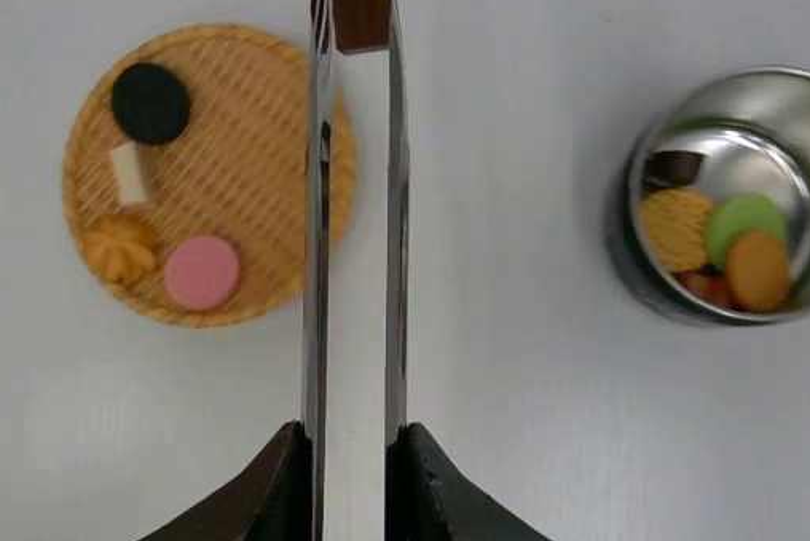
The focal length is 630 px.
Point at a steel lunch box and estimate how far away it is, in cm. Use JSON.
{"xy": [632, 264], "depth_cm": 31.0}
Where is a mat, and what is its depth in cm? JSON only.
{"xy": [243, 168], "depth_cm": 36.9}
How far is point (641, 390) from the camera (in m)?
0.34
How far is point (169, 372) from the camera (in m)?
0.38
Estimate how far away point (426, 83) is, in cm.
36.5
